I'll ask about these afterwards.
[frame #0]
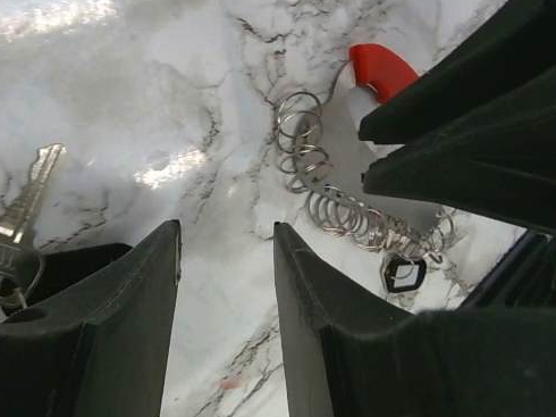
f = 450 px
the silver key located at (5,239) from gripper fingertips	6.9cm
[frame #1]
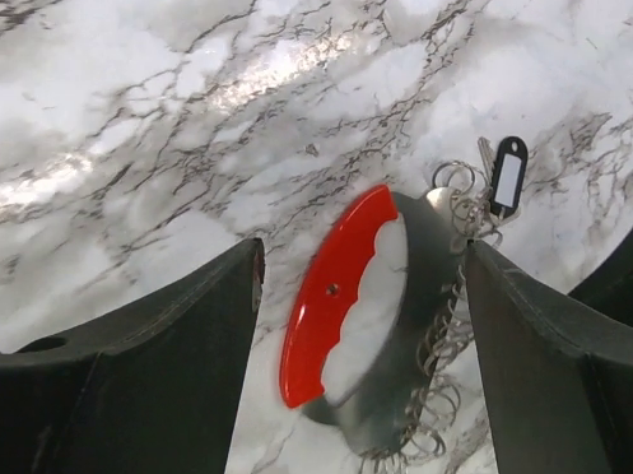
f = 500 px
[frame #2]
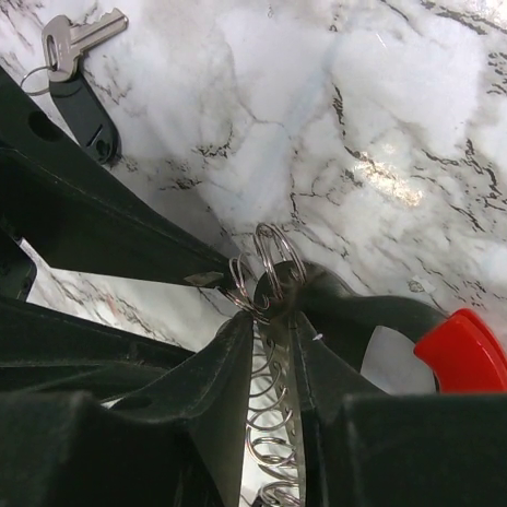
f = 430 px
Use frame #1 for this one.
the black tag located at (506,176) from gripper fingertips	16.9cm
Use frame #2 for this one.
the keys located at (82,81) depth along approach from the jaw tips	9.3cm
